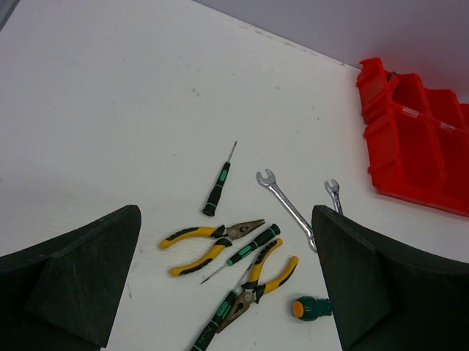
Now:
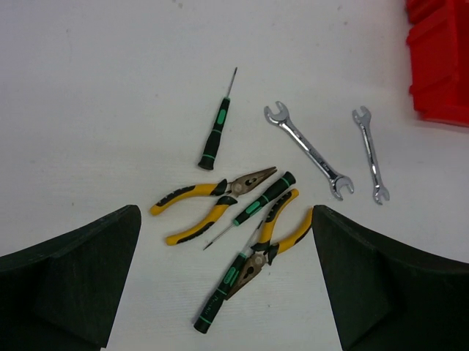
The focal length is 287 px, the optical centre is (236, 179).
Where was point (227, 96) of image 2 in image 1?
[228, 160]
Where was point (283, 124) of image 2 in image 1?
[270, 187]
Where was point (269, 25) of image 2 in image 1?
[261, 114]
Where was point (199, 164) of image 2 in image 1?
[203, 211]
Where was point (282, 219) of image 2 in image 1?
[268, 264]
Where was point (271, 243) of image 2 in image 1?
[259, 284]
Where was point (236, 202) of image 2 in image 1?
[231, 244]
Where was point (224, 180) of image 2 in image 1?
[222, 226]
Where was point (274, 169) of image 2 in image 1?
[263, 221]
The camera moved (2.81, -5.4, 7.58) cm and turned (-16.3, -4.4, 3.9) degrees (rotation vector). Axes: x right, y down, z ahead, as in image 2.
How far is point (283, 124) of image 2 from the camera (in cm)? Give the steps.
In image 1: (270, 187)
Lens distortion: small
With the camera's turn undone = (270, 187) rotated by (16.3, 4.4, -3.9) degrees = (292, 100)
Parallax in y = 100 - 124 = -24 px
Pixels from centre = 100 - 179 = -79 px
Depth = (focal length × move down - pixels from centre × move ahead) / parallax = (287 × (-5.4) - (-79) × 7.58) / (-24) = (-1549.8 - (-598.82)) / (-24) = -950.98 / (-24) = 39.6 cm
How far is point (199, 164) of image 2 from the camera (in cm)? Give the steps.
In image 1: (203, 211)
Lens distortion: small
With the camera's turn undone = (203, 211) rotated by (16.3, 4.4, -3.9) degrees = (225, 130)
Parallax in y = 130 - 164 = -34 px
Pixels from centre = 130 - 179 = -49 px
Depth = (focal length × move down - pixels from centre × move ahead) / parallax = (287 × (-5.4) - (-49) × 7.58) / (-34) = (-1549.8 - (-371.42)) / (-34) = -1178.38 / (-34) = 34.7 cm
